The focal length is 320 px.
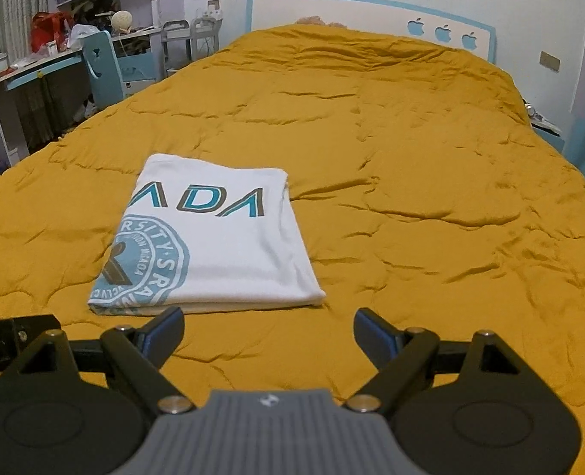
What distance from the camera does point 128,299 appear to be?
31.3 cm

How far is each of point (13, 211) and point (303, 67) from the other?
4.458ft

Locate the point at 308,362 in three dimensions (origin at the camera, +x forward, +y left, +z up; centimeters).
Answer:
(27.9, -1.6, -11.6)

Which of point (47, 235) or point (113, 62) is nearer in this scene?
point (47, 235)

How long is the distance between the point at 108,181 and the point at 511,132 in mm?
1239

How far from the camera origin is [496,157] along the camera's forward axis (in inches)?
27.80

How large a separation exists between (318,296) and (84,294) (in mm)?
282

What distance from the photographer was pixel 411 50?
1.358 metres

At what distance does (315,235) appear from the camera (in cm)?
44.1

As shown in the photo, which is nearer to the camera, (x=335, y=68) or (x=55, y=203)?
(x=55, y=203)

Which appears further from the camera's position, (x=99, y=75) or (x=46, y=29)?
(x=46, y=29)

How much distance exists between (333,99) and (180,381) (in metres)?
0.981

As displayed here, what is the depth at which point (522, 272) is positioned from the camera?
382mm

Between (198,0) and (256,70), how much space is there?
46.18 inches

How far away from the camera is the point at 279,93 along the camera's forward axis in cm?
102.3

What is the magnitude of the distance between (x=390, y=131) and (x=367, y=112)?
0.160 metres

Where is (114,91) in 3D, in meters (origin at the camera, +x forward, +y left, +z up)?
(1.183, 0.811, 0.672)

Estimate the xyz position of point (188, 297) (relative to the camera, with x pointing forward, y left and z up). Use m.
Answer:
(0.324, 0.111, -0.065)

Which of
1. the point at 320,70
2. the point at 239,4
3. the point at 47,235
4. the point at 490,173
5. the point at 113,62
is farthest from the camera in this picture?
the point at 239,4

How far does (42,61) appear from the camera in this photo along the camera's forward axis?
1.418 m

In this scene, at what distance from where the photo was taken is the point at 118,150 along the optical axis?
0.627m

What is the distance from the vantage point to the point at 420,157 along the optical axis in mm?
665

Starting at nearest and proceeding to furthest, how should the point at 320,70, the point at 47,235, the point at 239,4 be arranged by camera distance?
1. the point at 47,235
2. the point at 320,70
3. the point at 239,4
